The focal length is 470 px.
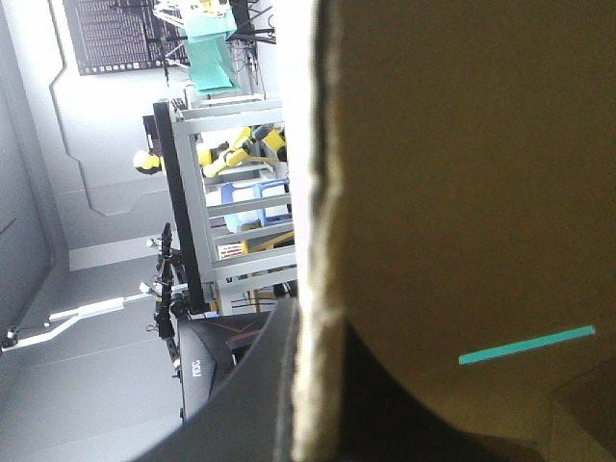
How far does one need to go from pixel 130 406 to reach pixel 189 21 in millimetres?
2457

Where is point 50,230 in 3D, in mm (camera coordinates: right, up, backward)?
(-2299, -211, -4360)

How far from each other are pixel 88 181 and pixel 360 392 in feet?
15.412

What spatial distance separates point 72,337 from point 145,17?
2.643m

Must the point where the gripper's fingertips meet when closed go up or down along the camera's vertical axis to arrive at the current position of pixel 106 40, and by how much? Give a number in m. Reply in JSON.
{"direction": "up", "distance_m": 1.437}

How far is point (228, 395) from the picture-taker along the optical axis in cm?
7.5

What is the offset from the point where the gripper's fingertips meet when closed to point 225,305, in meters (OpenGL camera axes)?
(-0.280, -0.319, -1.573)

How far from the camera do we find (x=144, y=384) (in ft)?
10.626

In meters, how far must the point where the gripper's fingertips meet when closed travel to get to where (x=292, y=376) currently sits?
0.037

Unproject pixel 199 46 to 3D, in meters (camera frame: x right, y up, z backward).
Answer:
(-0.641, 0.990, -2.945)

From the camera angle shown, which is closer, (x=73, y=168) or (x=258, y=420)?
(x=258, y=420)

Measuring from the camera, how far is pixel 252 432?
6.4cm

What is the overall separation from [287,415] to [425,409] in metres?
0.021

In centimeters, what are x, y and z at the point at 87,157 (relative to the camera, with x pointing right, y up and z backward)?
(-193.1, 44.5, -427.2)

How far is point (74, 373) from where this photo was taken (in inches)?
131.30

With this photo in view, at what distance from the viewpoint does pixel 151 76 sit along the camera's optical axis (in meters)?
4.191

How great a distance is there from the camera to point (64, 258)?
4.452m

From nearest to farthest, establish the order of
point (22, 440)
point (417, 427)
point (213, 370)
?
1. point (417, 427)
2. point (213, 370)
3. point (22, 440)

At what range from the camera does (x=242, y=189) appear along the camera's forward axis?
11.374 feet

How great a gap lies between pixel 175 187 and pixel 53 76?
10.672ft

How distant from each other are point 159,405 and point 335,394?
339.3 centimetres

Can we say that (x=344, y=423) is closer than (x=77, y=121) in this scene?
Yes

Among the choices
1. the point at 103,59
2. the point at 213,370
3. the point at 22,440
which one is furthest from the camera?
the point at 103,59

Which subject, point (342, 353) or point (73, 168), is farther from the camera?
point (73, 168)

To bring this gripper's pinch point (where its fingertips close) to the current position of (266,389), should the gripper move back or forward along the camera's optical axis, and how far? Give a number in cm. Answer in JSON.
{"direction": "back", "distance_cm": 4.3}

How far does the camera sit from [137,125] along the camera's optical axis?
4277 mm

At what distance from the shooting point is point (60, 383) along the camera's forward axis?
3.270m
